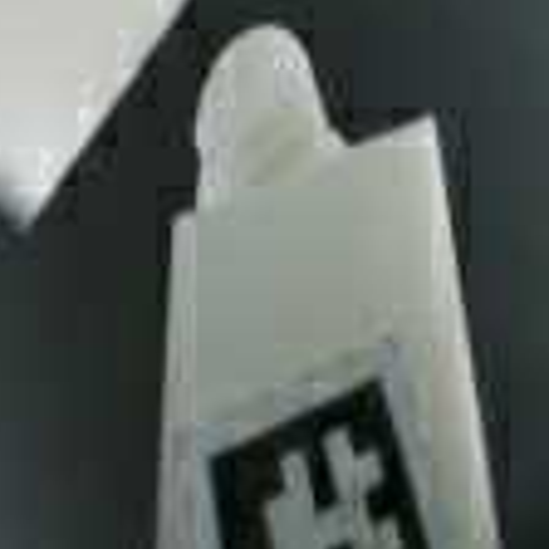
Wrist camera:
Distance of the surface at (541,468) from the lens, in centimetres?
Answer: 42.1 cm.
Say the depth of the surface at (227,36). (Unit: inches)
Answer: 9.7 in.
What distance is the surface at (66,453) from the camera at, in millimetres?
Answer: 320 mm.
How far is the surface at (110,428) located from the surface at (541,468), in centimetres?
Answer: 23.7 cm.
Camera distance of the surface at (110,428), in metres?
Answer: 0.320 m.
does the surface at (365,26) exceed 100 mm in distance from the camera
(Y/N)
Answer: Y.
